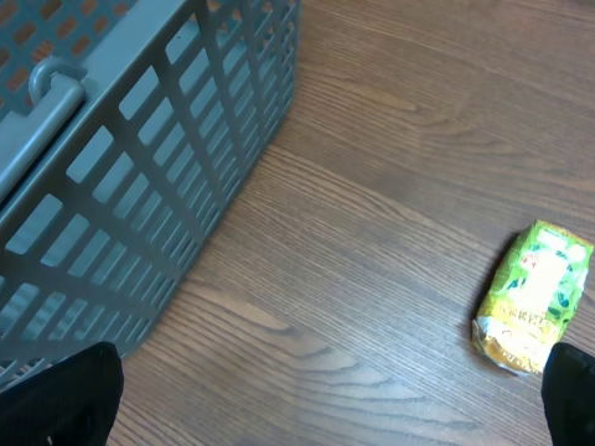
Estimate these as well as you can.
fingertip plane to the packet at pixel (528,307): 8.2 in
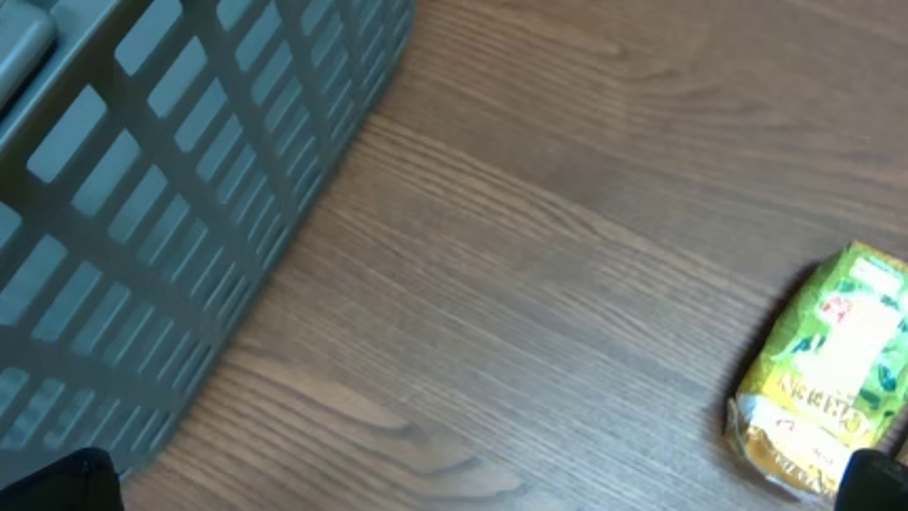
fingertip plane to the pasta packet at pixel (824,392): 8.2 in
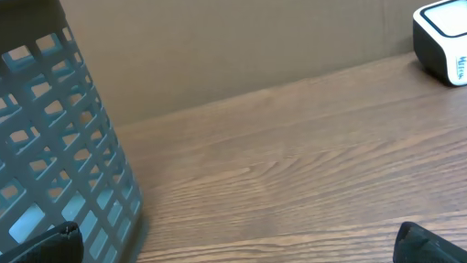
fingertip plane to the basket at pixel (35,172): 4.1 in
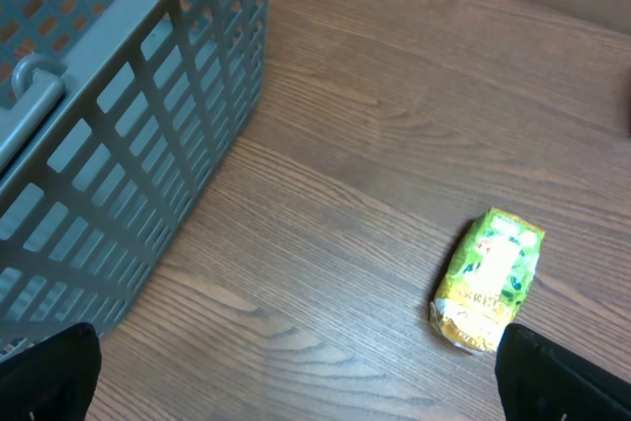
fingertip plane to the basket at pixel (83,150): 4.0 in
